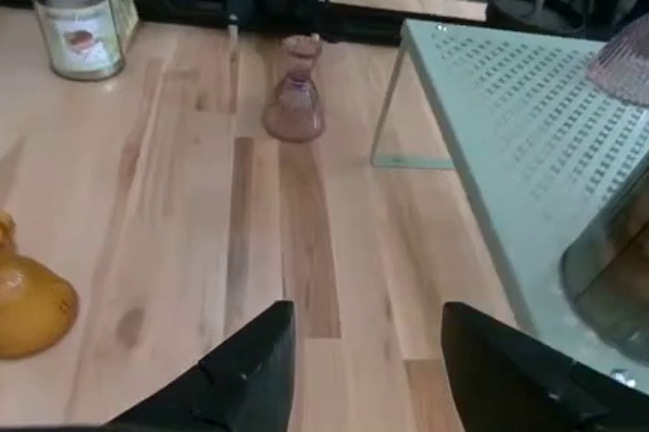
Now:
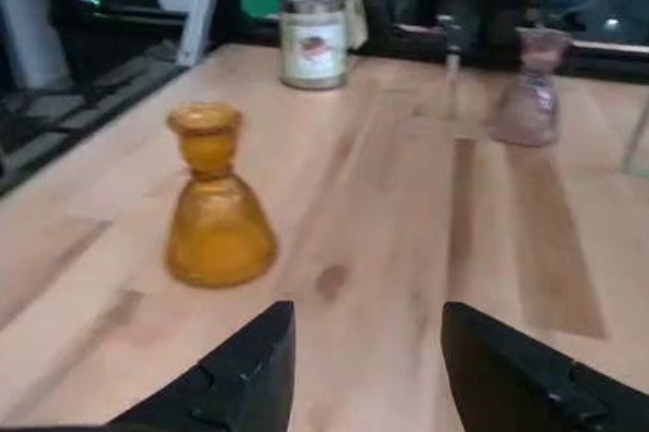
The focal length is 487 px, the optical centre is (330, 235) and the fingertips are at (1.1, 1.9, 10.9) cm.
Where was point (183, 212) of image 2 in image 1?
out of view
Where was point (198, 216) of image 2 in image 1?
out of view
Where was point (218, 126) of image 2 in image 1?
out of view
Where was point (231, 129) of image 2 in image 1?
[8, 239]
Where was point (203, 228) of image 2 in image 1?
out of view
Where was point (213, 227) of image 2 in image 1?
[8, 305]
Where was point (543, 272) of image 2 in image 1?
[301, 283]
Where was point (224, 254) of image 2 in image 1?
[24, 323]
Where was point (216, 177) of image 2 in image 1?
out of view
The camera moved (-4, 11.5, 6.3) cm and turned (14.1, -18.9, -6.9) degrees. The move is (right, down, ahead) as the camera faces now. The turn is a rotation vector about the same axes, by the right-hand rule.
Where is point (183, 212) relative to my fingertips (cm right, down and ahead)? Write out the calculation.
Same point in image 1: out of view, so can't triangulate
Depth: about 27.8 cm
Right of the camera = (x - centre x) * depth / focal length = (183 - 330) * 27.8 / 487 = -8.4 cm
Down from the camera = (y - centre y) * depth / focal length = (212 - 235) * 27.8 / 487 = -1.3 cm
Offset = (right, down, depth) - fingertips = (-8.4, -1.3, 27.8) - (1.1, 1.9, 10.9) = (-9.5, -3.2, 16.9) cm
Would closing now pinch that exact spot? no
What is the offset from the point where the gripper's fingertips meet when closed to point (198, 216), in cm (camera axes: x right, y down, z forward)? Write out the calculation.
Same point in image 1: out of view, so can't triangulate
Depth: about 27.4 cm
Right of the camera = (x - centre x) * depth / focal length = (198 - 330) * 27.4 / 487 = -7.4 cm
Down from the camera = (y - centre y) * depth / focal length = (216 - 235) * 27.4 / 487 = -1.1 cm
Offset = (right, down, depth) - fingertips = (-7.4, -1.1, 27.4) - (1.1, 1.9, 10.9) = (-8.5, -3.0, 16.5) cm
Would closing now pinch that exact spot? no
